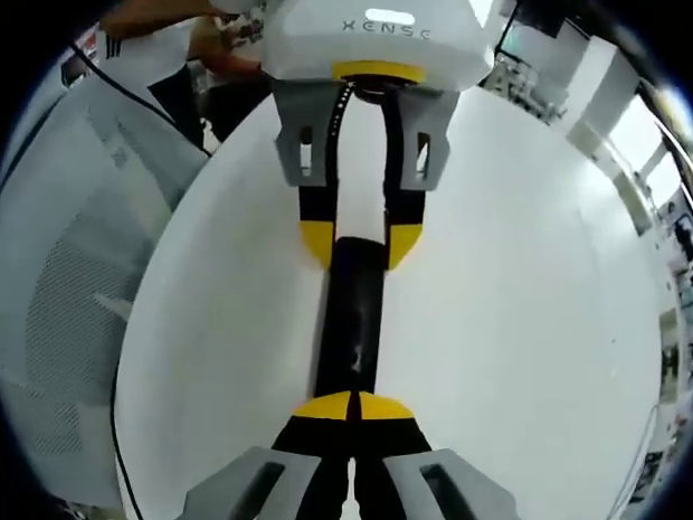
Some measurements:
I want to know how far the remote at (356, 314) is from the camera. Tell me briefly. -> 14.7 cm or so.
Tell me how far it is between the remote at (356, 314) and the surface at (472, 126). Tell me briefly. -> 37.4 cm or so.
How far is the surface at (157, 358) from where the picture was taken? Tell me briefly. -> Approximately 13.6 cm.
